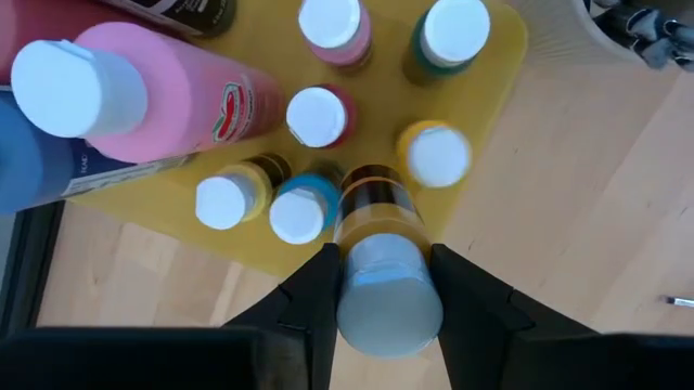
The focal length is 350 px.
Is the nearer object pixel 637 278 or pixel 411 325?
pixel 411 325

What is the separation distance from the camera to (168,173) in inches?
10.75

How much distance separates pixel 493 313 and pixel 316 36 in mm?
133

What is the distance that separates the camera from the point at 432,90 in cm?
24.7

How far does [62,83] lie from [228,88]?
0.068 m

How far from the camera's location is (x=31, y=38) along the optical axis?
5.11 inches

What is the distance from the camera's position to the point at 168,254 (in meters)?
0.293

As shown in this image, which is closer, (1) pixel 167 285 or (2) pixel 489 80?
(2) pixel 489 80

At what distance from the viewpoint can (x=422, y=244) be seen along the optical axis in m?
0.104

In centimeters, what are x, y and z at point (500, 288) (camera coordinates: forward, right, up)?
(7.5, 3.2, -1.9)

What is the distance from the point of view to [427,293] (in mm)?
87

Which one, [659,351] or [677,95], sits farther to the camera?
[677,95]

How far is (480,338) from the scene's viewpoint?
0.226ft

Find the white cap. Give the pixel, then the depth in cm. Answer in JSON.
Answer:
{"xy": [389, 295], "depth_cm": 8.7}

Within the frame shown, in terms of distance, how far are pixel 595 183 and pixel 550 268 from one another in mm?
71

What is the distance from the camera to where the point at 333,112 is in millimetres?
158

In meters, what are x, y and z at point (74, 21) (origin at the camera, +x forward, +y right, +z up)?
(0.142, -0.113, 0.073)

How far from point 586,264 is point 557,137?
0.103 metres
